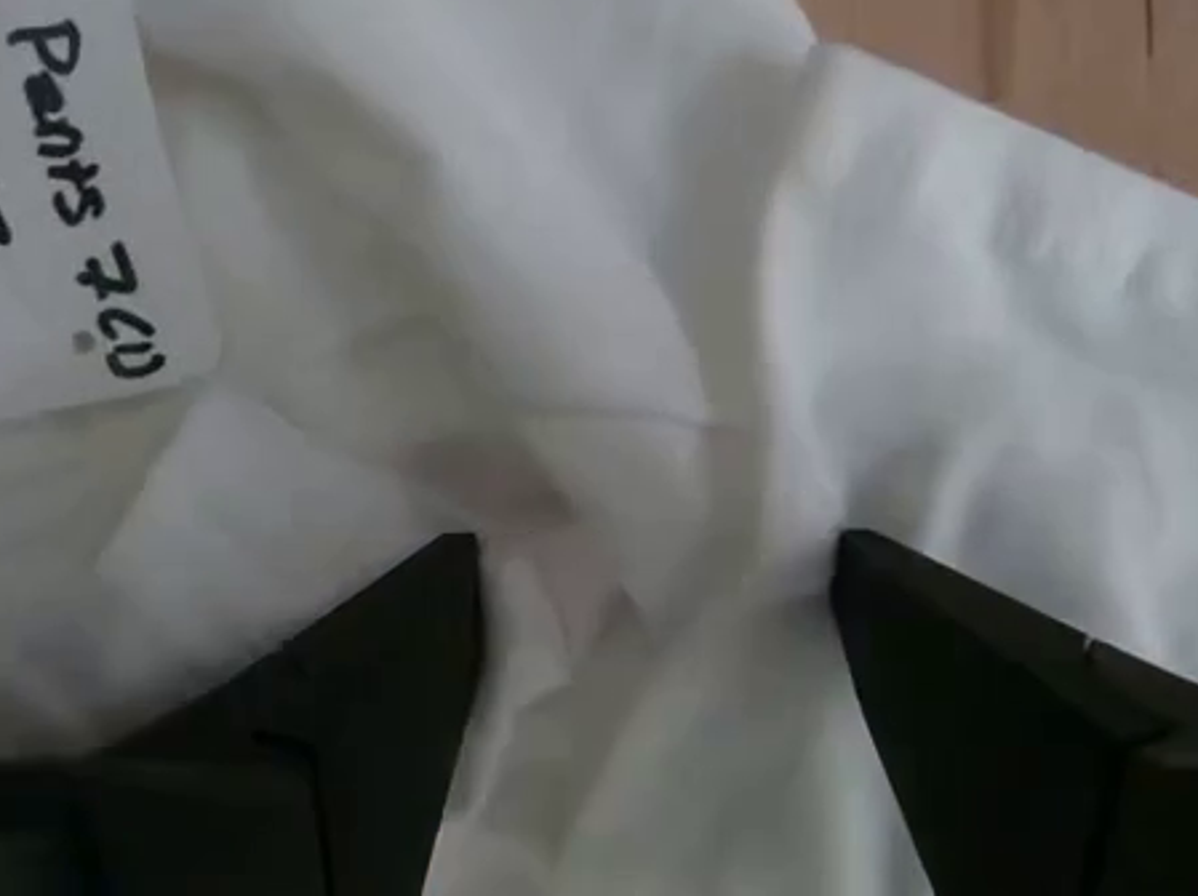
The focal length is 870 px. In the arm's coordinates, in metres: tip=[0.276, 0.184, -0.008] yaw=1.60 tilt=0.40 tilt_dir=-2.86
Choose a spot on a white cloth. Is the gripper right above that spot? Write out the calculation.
White cloth: pixel (681, 300)
Where the gripper would land: (671, 566)
Offset right in the image ≈ 0.001 m
Offset up in the image ≈ 0.033 m
Image right, in the arm's axes = (cos(yaw), sin(yaw)) = (cos(1.60), sin(1.60)) = (-0.029, 1.000)
Image up, in the arm's axes = (-sin(yaw), cos(yaw)) = (-1.000, -0.029)
Move = offset right × image right + offset up × image up = 0.001 × (-0.029, 1.000) + 0.033 × (-1.000, -0.029) = (-0.033, 0.000) m
New position = tip + move = (0.276, 0.184) + (-0.033, 0.000) = (0.243, 0.184) m
Distance to move = √((-0.033)² + 0.000²) = 0.033 m
Lined up (within 0.02 m)? 0.033 ≥ 0.02, so no
